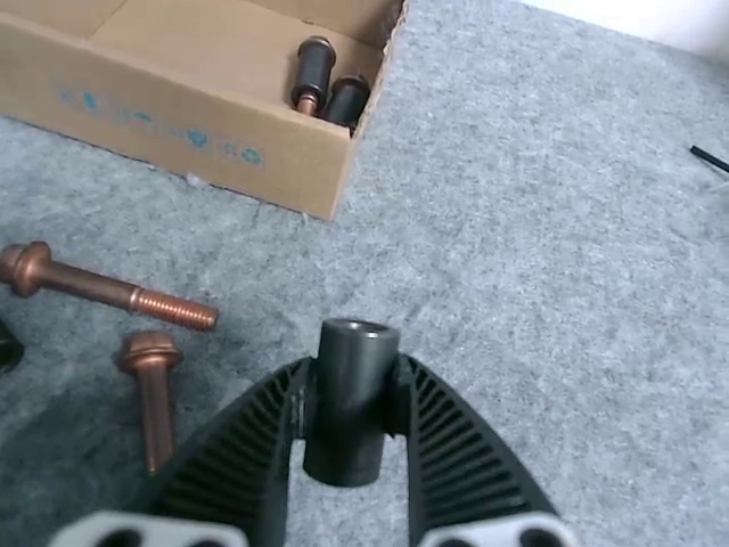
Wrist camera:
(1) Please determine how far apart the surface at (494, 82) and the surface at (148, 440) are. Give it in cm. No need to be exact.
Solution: roughly 28 centimeters
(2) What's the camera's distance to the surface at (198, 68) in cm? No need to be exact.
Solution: roughly 27 centimeters
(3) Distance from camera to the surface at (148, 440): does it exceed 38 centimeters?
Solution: no
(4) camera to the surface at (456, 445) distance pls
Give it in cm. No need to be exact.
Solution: roughly 10 centimeters
